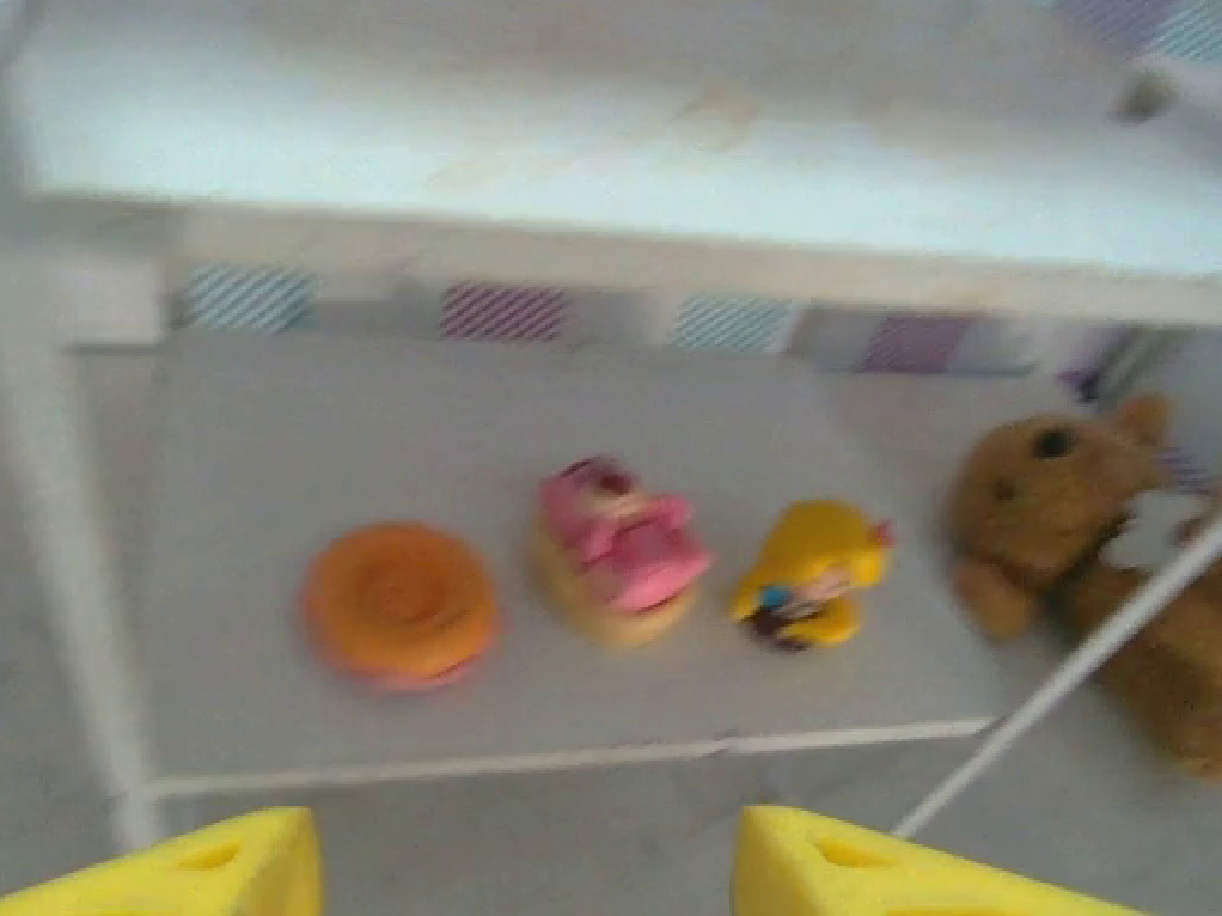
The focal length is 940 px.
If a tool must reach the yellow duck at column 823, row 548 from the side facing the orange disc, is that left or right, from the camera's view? left
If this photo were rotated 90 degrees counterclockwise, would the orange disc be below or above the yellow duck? below
